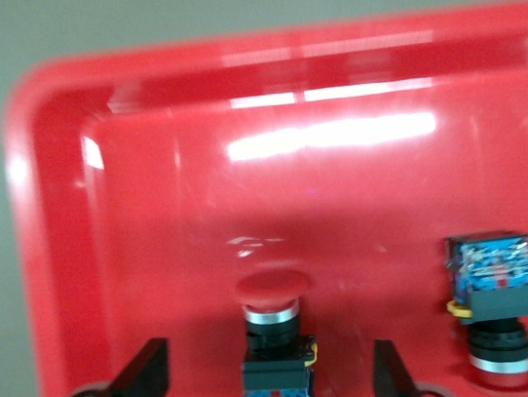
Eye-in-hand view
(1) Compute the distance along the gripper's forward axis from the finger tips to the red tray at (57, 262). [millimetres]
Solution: 37 mm
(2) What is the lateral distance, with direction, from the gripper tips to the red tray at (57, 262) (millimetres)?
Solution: 116 mm left
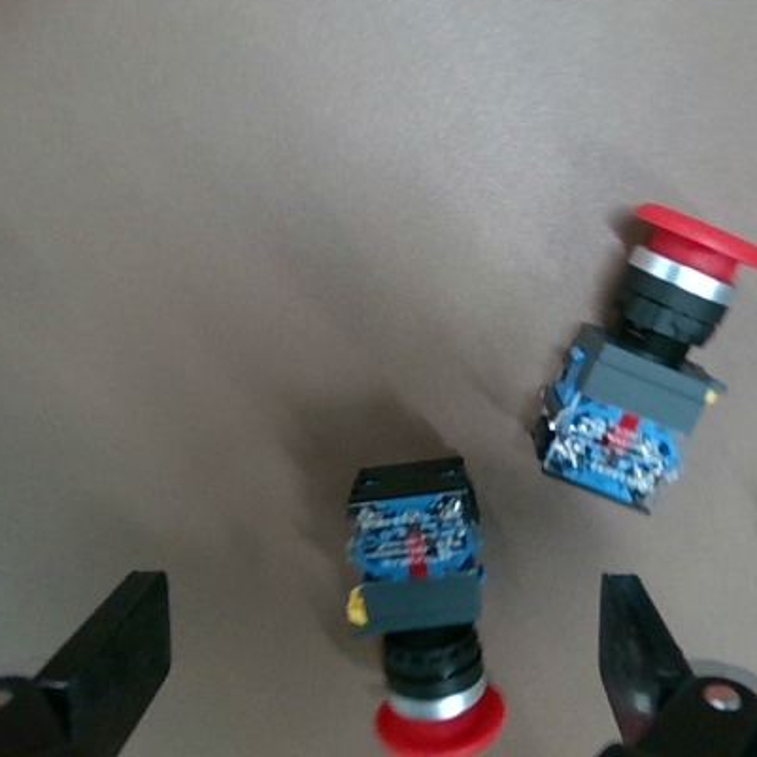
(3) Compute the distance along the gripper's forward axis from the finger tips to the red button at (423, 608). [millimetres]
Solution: 34 mm
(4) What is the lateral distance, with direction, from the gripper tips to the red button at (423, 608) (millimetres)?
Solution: 8 mm right
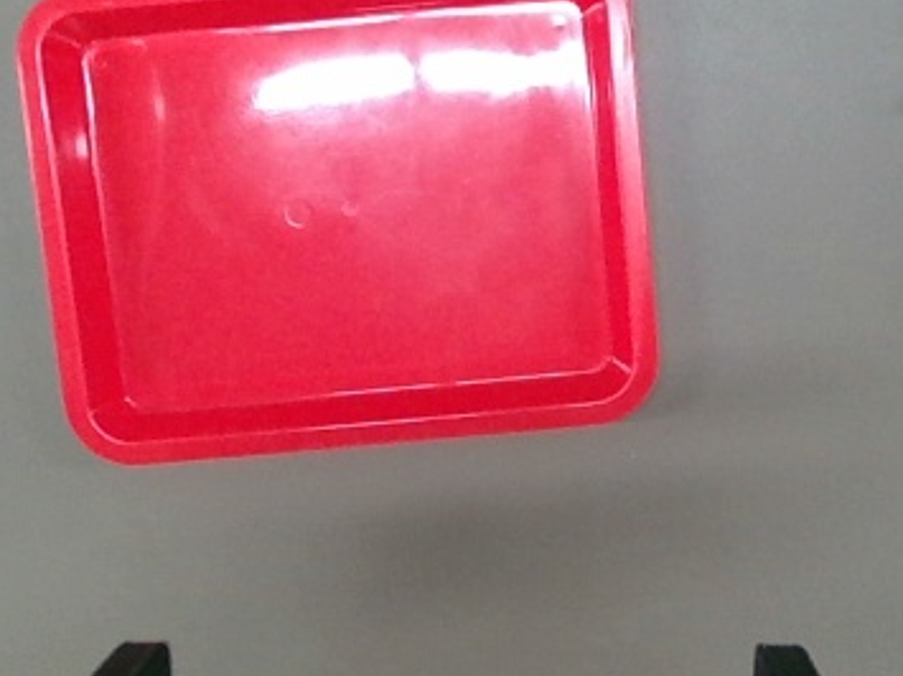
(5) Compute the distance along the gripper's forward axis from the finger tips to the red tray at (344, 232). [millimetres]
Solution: 411 mm
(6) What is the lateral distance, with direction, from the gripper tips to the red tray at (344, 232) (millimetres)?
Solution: 95 mm left
